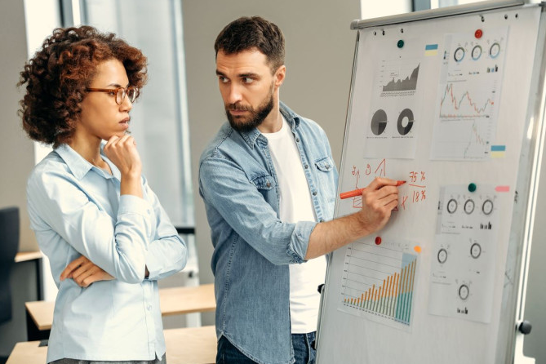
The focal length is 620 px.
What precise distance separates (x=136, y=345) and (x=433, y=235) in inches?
32.4

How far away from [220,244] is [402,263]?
0.55 meters

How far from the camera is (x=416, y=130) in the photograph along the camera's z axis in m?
1.59

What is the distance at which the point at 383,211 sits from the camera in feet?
5.15

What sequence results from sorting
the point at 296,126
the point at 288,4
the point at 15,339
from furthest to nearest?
the point at 15,339 > the point at 288,4 > the point at 296,126

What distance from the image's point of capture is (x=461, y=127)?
1477mm

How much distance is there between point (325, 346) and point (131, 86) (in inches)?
37.7

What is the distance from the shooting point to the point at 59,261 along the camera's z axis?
66.8 inches

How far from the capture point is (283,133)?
195 centimetres

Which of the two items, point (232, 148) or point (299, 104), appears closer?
point (232, 148)

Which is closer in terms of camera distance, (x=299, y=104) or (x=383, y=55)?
(x=383, y=55)

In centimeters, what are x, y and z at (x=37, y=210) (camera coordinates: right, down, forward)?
(-63, 8, 167)

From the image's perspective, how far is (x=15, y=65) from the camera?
4593 millimetres

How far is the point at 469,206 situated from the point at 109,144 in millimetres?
978

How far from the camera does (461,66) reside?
4.91 feet

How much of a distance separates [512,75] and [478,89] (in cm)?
9

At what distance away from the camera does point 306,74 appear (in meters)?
3.06

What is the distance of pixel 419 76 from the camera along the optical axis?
5.24ft

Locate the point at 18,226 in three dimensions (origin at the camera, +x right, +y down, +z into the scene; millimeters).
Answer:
(-1606, 280, 3909)

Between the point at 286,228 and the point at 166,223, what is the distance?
466 millimetres

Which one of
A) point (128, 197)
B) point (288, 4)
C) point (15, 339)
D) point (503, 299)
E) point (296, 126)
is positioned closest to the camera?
point (503, 299)

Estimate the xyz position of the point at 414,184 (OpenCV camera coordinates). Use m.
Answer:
(0.36, 0.01, 1.57)
